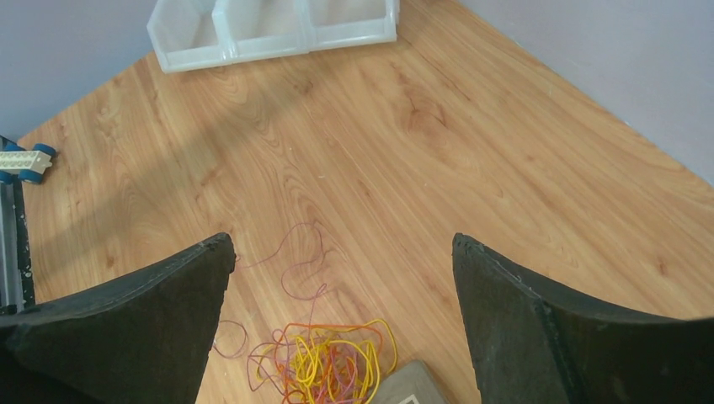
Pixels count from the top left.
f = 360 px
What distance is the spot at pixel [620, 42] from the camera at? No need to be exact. roughly 324 mm
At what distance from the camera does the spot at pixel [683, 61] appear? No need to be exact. roughly 288 mm
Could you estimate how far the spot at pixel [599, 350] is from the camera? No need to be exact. roughly 57 mm
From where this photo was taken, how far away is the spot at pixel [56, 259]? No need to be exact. roughly 497 mm
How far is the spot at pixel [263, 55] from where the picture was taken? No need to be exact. roughly 511 mm
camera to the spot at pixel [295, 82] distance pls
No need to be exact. roughly 517 mm
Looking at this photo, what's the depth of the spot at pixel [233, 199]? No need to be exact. roughly 462 mm
